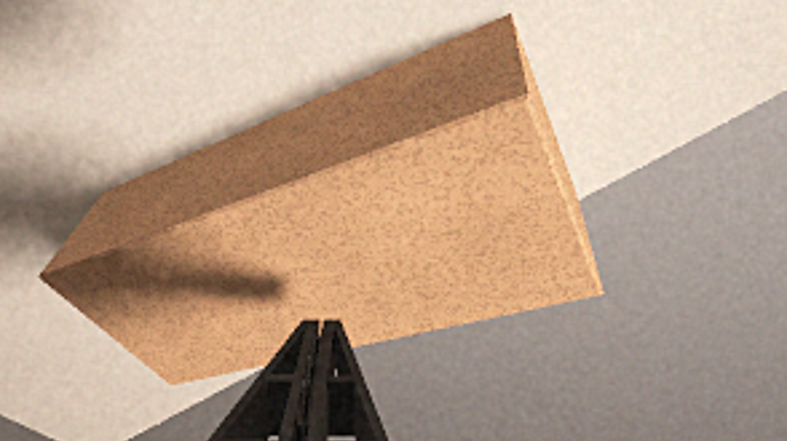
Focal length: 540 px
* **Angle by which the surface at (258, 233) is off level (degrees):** 0
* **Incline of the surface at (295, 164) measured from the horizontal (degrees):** 90
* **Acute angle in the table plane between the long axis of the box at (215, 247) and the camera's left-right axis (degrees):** 26
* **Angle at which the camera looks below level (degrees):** 48
